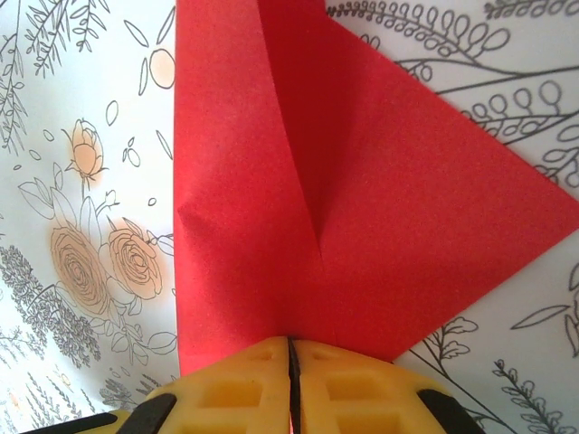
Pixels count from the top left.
Estimate the true distance between the paper plane at x=363, y=208 and the spot at x=329, y=31. Measure in cm. Number only. 3.2
What distance separates the paper plane at x=363, y=208 from the camera in cm? Number only. 6.8
What depth does the camera see the spot at x=214, y=378 at in cm? Number only. 6.8
